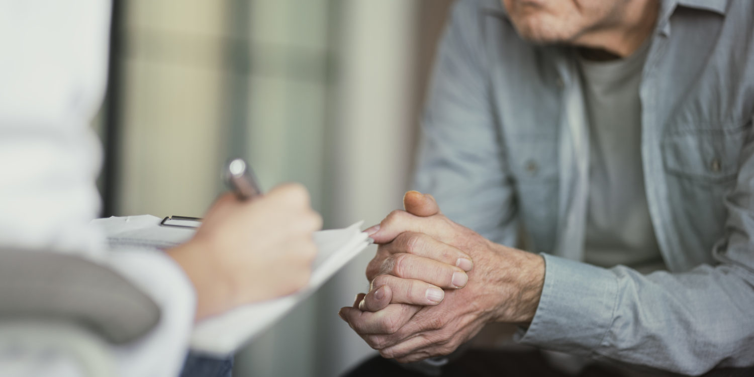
Please estimate how far the beige t-shirt located at (617, 167) lies from the rolled cuff located at (572, 307). Answer in a sentence. The 3D distance between the beige t-shirt located at (617, 167) and the rolled cuff located at (572, 307) comes to 11.6 inches.
Depth estimate for the rolled cuff located at (572, 307), please. Answer in a sentence. In this image, the depth of the rolled cuff located at (572, 307) is roughly 31.7 inches.
What's the depth to the beige t-shirt located at (617, 167)? Answer in a sentence. From the viewpoint of this photo, the beige t-shirt located at (617, 167) is 40.9 inches away.
Is the rolled cuff located at (572, 307) more than 6 inches in width? Yes or no? No.
Please estimate the real-world length of the chest pocket located at (701, 184), taking its longest visible dimension. Answer in a sentence. The longest side of the chest pocket located at (701, 184) is approximately 5.8 inches.
Guess how far the chest pocket located at (701, 184) is from the lens. Answer in a sentence. Looking through the camera, the chest pocket located at (701, 184) is about 36.8 inches away.
